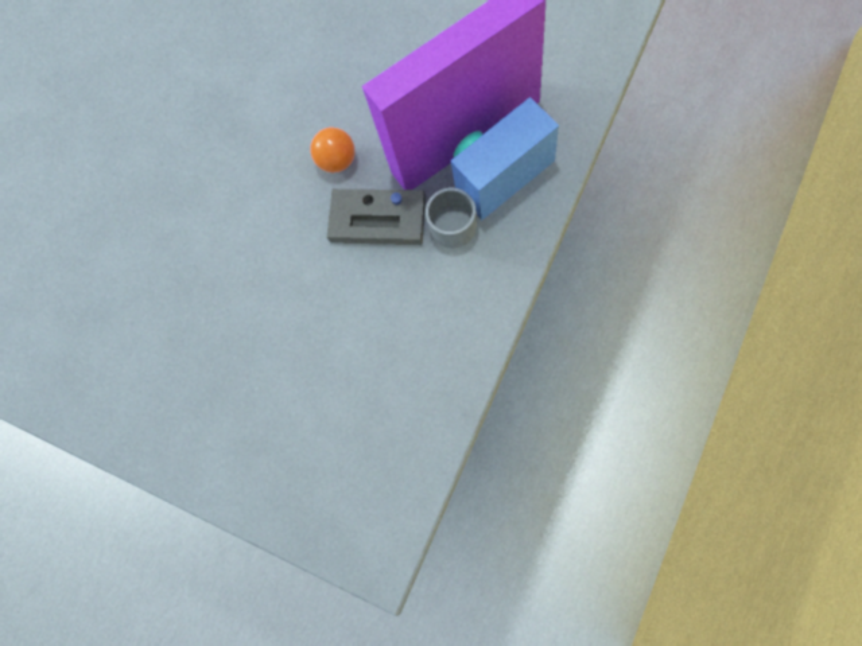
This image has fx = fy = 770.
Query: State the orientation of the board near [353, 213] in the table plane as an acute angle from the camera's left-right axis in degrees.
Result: 4
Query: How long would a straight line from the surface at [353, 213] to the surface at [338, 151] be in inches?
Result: 2
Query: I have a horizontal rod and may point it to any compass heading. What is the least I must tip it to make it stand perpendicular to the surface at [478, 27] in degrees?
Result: 90
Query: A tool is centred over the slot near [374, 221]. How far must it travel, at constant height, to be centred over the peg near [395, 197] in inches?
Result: 1
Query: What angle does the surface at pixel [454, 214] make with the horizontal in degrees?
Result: 1
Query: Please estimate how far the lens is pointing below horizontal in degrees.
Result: 74
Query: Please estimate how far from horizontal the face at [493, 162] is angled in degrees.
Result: 0
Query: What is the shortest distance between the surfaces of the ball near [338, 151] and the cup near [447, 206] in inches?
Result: 4
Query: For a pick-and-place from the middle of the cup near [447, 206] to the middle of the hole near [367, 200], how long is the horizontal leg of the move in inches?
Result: 3
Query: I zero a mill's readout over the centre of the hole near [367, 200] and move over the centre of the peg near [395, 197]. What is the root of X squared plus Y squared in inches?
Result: 1
